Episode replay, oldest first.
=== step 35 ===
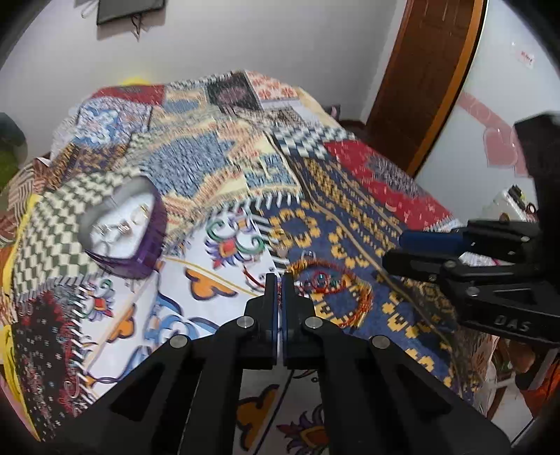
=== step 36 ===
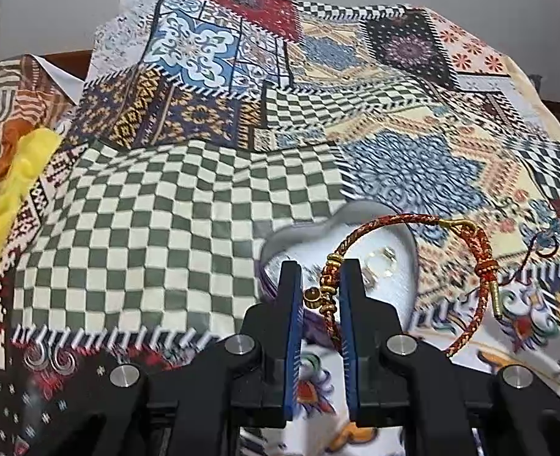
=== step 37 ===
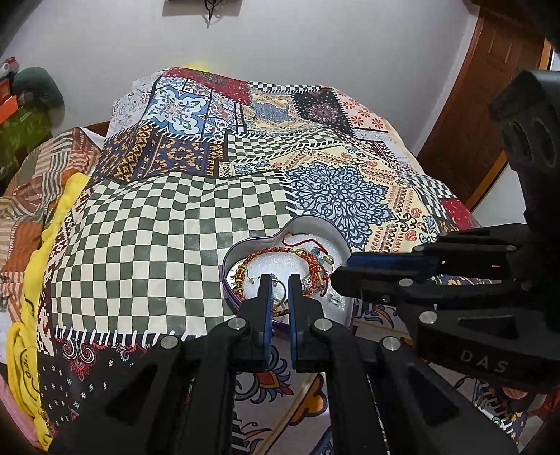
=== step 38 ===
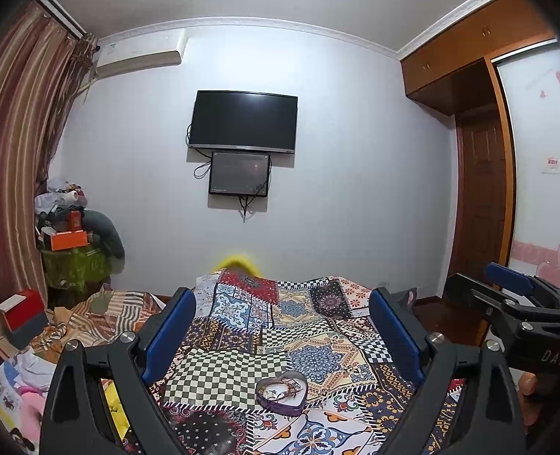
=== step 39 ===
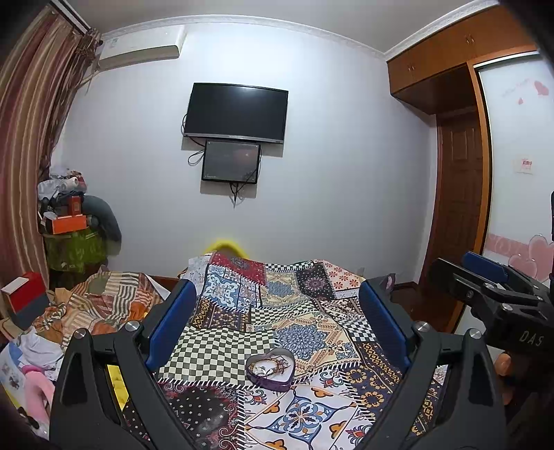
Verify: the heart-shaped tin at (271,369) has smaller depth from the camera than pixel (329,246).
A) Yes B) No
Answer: A) Yes
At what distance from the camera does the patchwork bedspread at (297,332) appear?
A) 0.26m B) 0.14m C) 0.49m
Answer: C) 0.49m
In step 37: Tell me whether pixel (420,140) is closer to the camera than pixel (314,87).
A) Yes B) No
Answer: B) No
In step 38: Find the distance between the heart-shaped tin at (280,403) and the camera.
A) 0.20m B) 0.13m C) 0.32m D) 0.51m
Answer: C) 0.32m
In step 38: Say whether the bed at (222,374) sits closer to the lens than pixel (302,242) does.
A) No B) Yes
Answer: B) Yes
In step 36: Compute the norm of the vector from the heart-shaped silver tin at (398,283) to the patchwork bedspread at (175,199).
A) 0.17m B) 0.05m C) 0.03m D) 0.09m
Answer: A) 0.17m
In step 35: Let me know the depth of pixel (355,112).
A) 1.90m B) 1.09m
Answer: A) 1.90m
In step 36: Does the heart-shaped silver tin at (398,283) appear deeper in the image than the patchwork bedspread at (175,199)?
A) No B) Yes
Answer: A) No
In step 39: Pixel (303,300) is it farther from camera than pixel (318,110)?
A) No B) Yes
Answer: A) No
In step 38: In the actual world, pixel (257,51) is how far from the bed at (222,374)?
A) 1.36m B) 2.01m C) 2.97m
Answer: B) 2.01m
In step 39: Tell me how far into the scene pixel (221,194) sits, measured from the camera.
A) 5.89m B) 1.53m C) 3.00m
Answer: B) 1.53m
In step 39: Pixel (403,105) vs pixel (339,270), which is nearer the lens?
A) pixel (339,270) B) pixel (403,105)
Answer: A) pixel (339,270)
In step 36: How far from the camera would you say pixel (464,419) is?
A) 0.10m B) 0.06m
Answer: B) 0.06m
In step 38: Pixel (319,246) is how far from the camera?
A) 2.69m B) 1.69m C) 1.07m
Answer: B) 1.69m
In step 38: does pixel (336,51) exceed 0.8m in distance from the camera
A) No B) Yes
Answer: B) Yes
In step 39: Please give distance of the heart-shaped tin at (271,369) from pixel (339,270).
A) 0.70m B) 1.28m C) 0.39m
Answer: A) 0.70m
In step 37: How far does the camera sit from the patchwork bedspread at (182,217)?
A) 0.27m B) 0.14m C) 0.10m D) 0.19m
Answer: D) 0.19m
